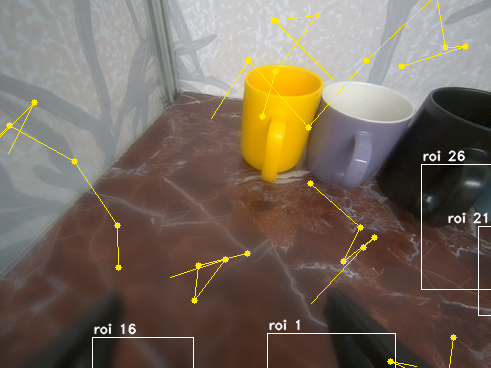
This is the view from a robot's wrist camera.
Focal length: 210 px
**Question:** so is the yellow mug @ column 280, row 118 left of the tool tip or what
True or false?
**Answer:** False.

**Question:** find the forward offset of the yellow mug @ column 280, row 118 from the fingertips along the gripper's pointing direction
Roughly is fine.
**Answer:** 0.14m.

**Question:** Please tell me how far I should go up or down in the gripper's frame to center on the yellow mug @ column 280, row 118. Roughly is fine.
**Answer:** Up by 0.05m.

